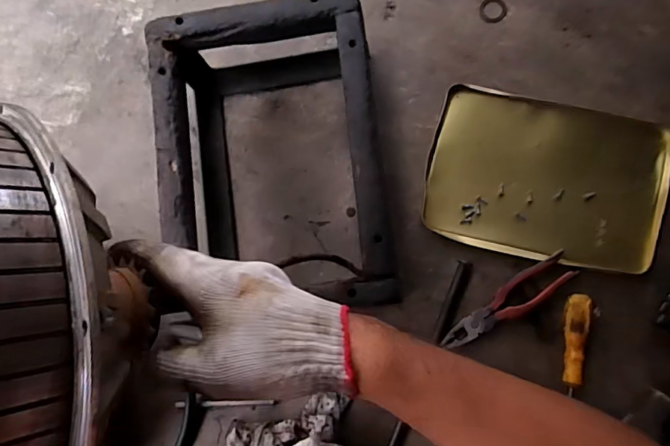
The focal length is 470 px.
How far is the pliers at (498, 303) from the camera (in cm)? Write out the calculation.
Opposite edges: (445, 349), (562, 253)
Actual size parallel to the image plane ≈ 19.7 cm
Size in the image = √((562 - 445)² + (349 - 253)²) = 151 px
Depth = focal length × actual size / size in the image = 470 × 19.7 / 151 = 61.3 cm
